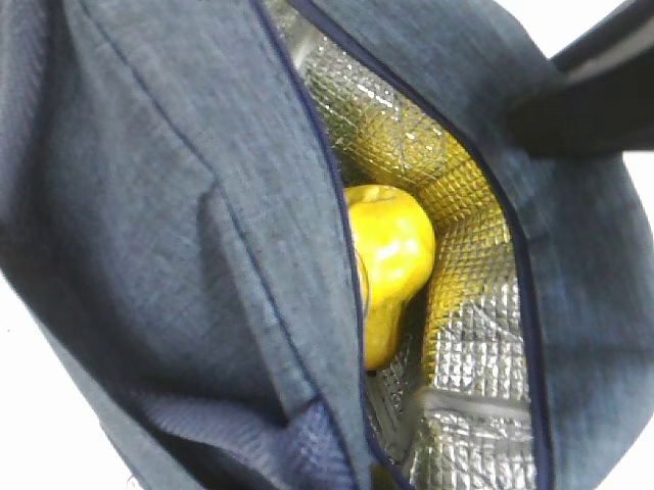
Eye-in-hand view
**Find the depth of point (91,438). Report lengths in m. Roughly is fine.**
0.26m, roughly.

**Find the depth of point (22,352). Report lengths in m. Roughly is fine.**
0.26m, roughly.

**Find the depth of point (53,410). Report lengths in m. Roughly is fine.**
0.26m, roughly.

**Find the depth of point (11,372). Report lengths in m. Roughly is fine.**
0.26m, roughly.

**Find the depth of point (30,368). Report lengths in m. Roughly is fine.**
0.26m, roughly.

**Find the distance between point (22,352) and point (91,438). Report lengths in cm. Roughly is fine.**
~6cm

